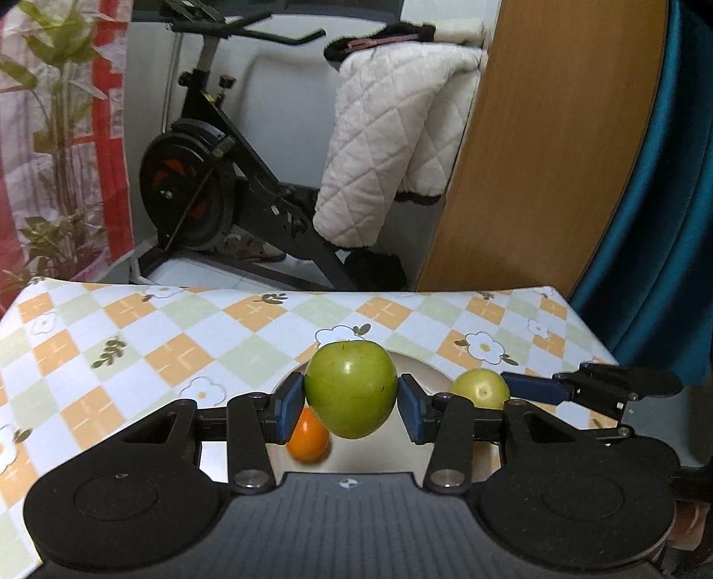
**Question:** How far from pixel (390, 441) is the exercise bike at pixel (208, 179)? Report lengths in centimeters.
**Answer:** That's roughly 101.3 centimeters.

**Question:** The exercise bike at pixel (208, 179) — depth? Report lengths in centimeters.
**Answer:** Depth: 97.7 centimeters.

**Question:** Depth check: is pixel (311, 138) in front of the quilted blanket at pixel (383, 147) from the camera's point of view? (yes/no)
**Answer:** No

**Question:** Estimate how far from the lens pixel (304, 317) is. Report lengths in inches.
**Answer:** The depth is 15.1 inches.

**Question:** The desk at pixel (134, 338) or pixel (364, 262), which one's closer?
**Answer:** Should be the desk at pixel (134, 338).

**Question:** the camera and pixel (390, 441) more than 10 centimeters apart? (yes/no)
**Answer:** Yes

